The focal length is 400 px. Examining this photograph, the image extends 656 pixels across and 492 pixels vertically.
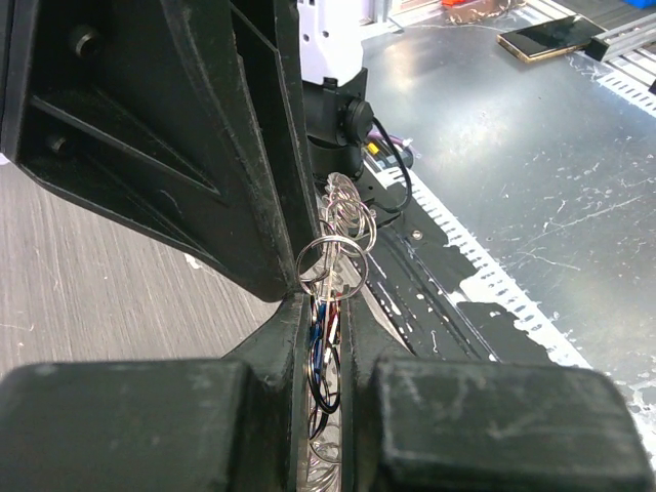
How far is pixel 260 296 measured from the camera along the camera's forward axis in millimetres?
125

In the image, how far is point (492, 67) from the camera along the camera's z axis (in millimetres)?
613

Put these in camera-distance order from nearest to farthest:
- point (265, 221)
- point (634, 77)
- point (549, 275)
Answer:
point (265, 221), point (549, 275), point (634, 77)

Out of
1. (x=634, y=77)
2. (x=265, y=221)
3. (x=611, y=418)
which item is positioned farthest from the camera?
(x=634, y=77)

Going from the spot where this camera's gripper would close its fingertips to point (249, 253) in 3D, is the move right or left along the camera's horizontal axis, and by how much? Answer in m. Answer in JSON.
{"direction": "left", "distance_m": 0.020}

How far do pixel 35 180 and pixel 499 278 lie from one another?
396mm

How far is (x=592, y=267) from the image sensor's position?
0.407 meters

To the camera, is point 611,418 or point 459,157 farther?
point 459,157

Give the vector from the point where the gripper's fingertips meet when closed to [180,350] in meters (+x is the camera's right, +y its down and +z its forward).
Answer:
(-0.138, 0.080, 0.232)

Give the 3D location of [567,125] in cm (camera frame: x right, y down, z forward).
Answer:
(31.9, -16.3, 53.1)

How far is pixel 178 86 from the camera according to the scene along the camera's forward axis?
9.2cm

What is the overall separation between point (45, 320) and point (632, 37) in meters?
0.878

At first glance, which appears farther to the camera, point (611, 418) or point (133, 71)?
point (133, 71)

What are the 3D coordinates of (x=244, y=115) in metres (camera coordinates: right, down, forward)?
(-0.020, -0.031, 0.094)

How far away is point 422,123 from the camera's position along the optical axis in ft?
1.795

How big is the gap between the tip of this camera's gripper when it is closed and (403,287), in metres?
0.271

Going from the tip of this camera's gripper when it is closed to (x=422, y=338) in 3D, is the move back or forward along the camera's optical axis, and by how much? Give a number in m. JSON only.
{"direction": "forward", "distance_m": 0.226}

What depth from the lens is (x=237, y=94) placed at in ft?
0.297

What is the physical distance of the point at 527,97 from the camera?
0.567 m

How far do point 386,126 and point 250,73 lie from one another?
465 millimetres

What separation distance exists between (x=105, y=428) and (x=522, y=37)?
2.537ft

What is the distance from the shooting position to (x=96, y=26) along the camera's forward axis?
8.8cm

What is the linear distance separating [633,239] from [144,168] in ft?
1.611

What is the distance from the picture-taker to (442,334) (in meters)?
0.377

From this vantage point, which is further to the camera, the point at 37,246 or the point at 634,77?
the point at 634,77

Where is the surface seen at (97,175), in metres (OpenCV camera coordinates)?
(-0.065, -0.020, 0.112)

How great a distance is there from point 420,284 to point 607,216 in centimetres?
23.0
